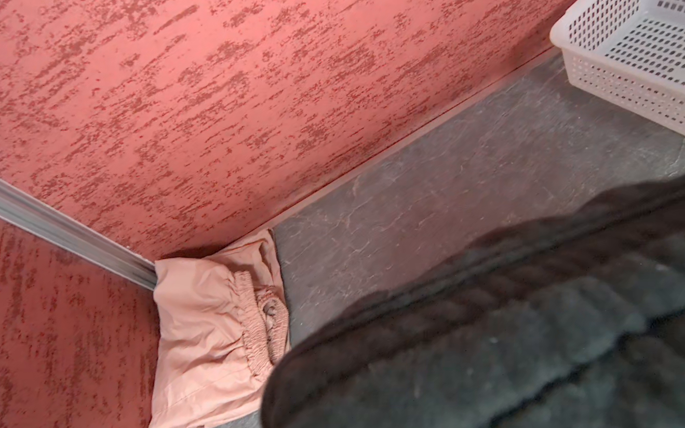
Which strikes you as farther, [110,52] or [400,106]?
[400,106]

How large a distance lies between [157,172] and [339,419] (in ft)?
2.05

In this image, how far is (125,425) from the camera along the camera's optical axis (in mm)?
524

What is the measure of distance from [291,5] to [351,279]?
1.324ft

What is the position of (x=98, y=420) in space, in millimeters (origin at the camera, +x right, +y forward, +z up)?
(-356, 490, -282)

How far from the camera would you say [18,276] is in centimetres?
49.2

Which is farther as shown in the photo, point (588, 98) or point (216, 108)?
point (588, 98)

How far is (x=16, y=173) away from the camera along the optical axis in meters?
0.51

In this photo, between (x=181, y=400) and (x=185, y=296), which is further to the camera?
(x=185, y=296)

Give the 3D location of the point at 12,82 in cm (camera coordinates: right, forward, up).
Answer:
(-40.8, 43.2, 15.1)

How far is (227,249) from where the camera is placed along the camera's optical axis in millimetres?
731

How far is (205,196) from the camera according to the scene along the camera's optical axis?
0.67 meters

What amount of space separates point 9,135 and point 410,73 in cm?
61.7

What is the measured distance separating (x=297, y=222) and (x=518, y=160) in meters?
0.42

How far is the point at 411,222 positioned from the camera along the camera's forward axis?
632mm

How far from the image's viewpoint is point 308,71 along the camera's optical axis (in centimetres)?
56.9

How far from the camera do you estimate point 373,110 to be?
674 mm
